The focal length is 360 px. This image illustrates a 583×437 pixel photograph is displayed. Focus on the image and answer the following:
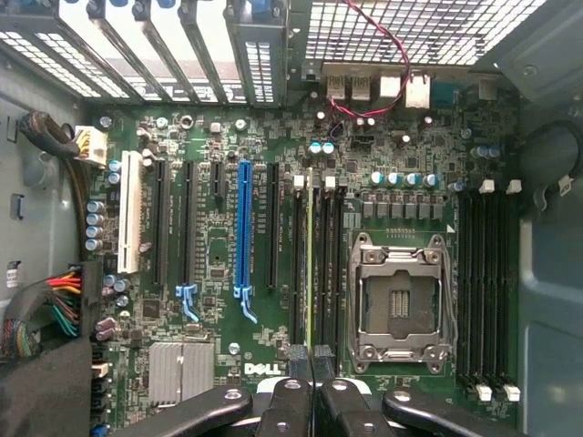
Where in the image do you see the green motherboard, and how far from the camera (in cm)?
[209, 265], 26.4 cm

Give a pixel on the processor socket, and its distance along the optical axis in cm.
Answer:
(401, 299), 26.4 cm

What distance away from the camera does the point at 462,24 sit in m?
0.189

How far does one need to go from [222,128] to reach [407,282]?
0.585ft

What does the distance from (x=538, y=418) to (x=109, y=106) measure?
14.97 inches

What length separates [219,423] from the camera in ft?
0.296

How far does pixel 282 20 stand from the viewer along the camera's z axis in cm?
16.0

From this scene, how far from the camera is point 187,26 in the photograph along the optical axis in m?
0.164

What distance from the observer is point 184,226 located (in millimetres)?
255

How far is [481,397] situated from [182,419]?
0.786 ft

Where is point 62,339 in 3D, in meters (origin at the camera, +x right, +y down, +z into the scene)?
(-0.147, 0.075, 0.228)

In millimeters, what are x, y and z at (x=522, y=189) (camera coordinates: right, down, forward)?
(174, -25, 267)

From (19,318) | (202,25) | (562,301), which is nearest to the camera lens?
(202,25)

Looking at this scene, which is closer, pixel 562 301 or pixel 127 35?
pixel 127 35

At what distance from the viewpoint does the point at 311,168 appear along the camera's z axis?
25.6 centimetres

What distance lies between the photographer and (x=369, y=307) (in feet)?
0.862

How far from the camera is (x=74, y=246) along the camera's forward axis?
25.8 centimetres

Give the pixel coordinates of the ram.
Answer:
(310, 255)

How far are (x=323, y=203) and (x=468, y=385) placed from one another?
6.58 inches

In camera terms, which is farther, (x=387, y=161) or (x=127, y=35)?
(x=387, y=161)
